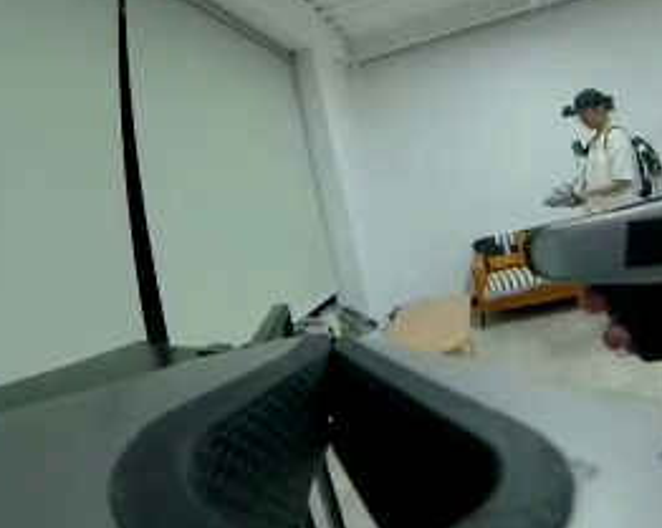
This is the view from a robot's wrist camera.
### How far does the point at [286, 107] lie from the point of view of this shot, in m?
2.79 meters

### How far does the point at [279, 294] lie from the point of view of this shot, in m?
2.38 meters

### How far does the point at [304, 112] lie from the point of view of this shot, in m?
3.01 meters

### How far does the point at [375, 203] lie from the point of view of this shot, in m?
3.83 meters

